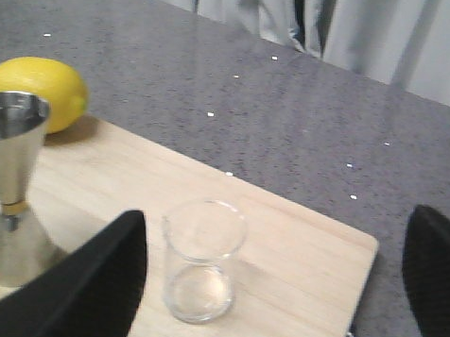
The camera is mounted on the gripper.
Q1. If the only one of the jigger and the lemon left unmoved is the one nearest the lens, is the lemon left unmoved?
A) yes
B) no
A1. B

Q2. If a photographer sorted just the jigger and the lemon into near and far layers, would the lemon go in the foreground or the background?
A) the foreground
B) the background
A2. B

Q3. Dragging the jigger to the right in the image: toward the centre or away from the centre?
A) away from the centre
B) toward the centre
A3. B

